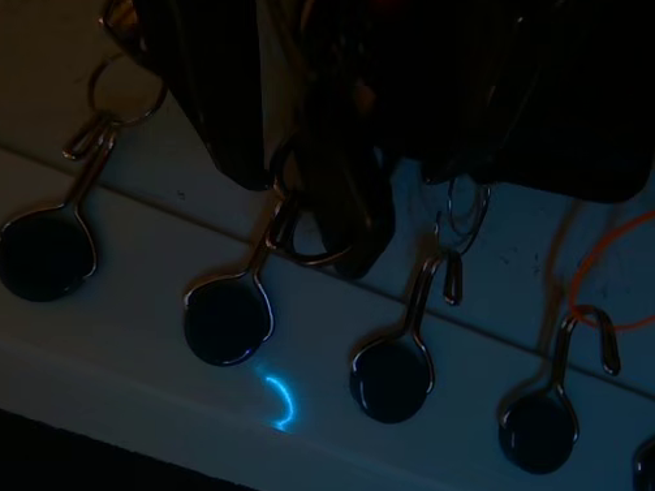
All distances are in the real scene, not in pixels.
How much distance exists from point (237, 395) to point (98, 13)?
8.8 centimetres

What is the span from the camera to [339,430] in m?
0.117

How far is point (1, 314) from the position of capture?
0.338 ft

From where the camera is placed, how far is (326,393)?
0.117 metres

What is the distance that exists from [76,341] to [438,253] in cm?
8.3

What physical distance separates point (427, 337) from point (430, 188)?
3.5 centimetres

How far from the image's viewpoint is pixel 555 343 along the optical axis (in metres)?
0.129

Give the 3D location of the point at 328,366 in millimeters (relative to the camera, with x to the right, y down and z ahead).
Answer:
(0, 27, 117)

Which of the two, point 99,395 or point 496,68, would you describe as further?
point 99,395

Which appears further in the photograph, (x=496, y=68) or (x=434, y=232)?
(x=434, y=232)

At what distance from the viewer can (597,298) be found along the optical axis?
13.2cm

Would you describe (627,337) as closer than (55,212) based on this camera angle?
No

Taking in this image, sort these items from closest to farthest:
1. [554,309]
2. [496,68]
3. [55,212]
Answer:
[496,68]
[55,212]
[554,309]

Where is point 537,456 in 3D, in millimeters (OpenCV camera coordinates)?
(50, 50, 125)

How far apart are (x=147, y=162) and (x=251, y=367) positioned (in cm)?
5.0

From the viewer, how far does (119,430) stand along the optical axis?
4.26 inches

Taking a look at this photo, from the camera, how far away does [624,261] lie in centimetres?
13.4

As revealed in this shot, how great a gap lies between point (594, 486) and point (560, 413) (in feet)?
0.073

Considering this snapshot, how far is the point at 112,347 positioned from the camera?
0.353ft

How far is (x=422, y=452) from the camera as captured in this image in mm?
121

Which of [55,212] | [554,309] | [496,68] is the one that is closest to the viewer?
[496,68]

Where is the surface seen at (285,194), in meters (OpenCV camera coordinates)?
(-0.009, -0.011, 0.114)
